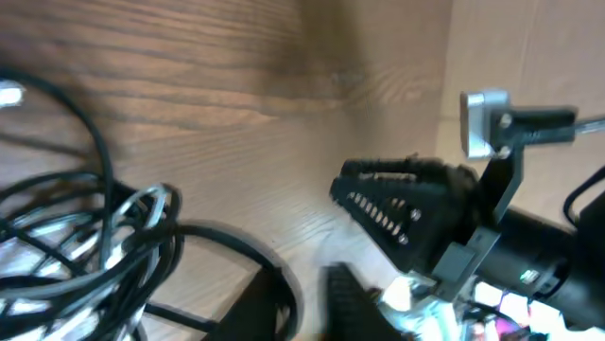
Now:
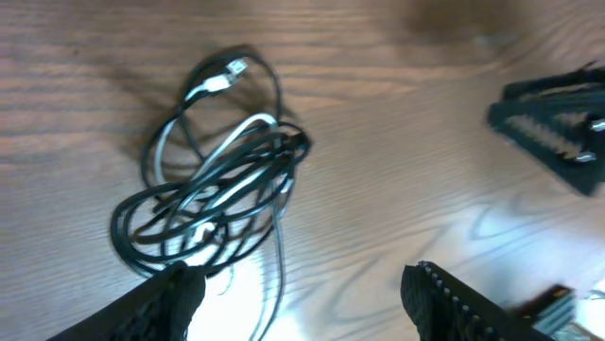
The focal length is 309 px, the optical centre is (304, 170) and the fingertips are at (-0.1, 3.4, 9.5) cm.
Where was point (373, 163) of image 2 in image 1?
[223, 203]
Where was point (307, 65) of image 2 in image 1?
[143, 81]
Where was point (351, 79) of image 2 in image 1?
[201, 103]
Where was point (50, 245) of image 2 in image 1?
out of view
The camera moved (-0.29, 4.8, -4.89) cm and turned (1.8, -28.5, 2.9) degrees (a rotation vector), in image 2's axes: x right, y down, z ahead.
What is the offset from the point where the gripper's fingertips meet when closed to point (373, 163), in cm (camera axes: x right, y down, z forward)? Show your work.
Match in image 1: (223, 203)
Lens distortion: small
Corrected for the turn = (223, 203) rotated by (-1.8, 28.5, -2.9) degrees = (382, 213)
Disparity in y = 213 - 163 = 50 px
Pixels from centre = 213 - 170 = 43 px
Depth = (focal length * move down - pixels from centre * move ahead) / disparity = (309 * 4.8 - 43 * (-4.89)) / 50 = (1483.2 - (-210.27)) / 50 = 1693.47 / 50 = 33.9 cm
Right of the camera = (x - centre x) * depth / focal length = (373 - 304) * 33.9 / 309 = 7.6 cm
Down from the camera = (y - centre y) * depth / focal length = (163 - 170) * 33.9 / 309 = -0.8 cm
Offset = (right, down, depth) - fingertips = (7.6, -0.8, 33.9) - (-0.1, 3.4, 9.5) = (7.7, -4.2, 24.4) cm
Is that point where the fingertips would close? no
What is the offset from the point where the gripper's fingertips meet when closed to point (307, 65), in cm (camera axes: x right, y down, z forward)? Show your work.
Match in image 1: (143, 81)
Lens distortion: small
Corrected for the turn = (143, 81) rotated by (-1.8, 28.5, -2.9) degrees = (306, 105)
Disparity in y = 105 - 65 = 40 px
Pixels from centre = 105 - 170 = -65 px
Depth = (focal length * move down - pixels from centre * move ahead) / disparity = (309 * 4.8 - (-65) * (-4.89)) / 40 = (1483.2 - 317.85) / 40 = 1165.35 / 40 = 29.1 cm
Right of the camera = (x - centre x) * depth / focal length = (307 - 304) * 29.1 / 309 = 0.3 cm
Down from the camera = (y - centre y) * depth / focal length = (65 - 170) * 29.1 / 309 = -9.9 cm
Offset = (right, down, depth) - fingertips = (0.3, -9.9, 29.1) - (-0.1, 3.4, 9.5) = (0.4, -13.3, 19.6) cm
Is that point where the fingertips would close? no
